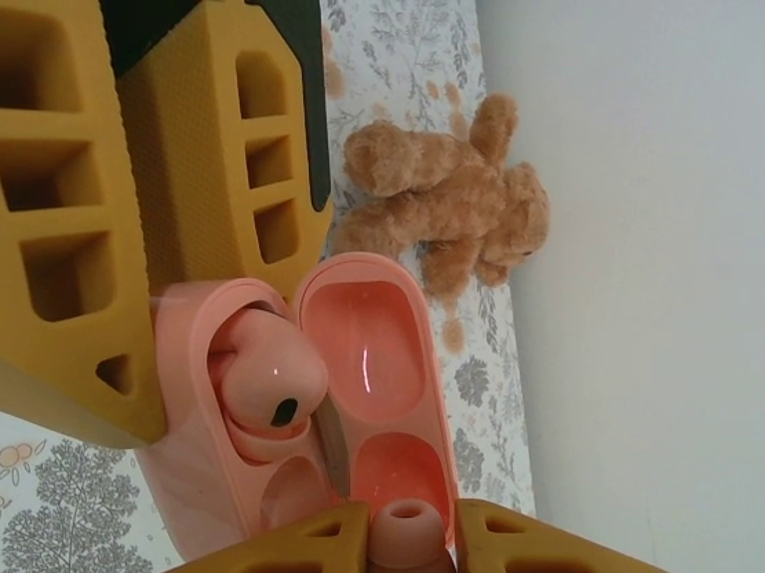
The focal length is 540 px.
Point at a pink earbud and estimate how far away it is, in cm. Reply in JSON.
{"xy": [268, 375], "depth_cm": 7.6}
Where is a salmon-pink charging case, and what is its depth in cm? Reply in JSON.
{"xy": [357, 306], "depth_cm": 8.9}
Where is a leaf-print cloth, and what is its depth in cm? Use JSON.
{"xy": [66, 536], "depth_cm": 32.0}
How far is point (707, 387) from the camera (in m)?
0.585
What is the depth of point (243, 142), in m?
0.086
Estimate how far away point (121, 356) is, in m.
0.074
